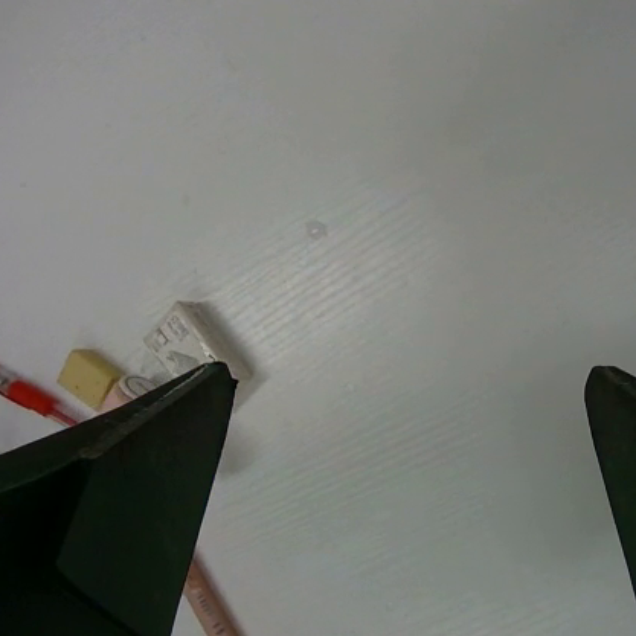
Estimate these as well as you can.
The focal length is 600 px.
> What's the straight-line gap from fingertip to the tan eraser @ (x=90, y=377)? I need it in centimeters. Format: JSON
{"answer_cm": 24.9}
